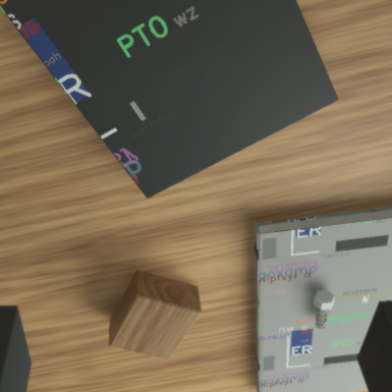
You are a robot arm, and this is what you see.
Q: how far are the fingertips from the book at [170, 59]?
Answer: 191 mm.
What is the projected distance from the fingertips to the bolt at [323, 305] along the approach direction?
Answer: 176 mm.
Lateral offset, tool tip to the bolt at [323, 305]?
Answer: 109 mm right.
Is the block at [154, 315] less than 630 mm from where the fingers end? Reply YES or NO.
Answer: YES.
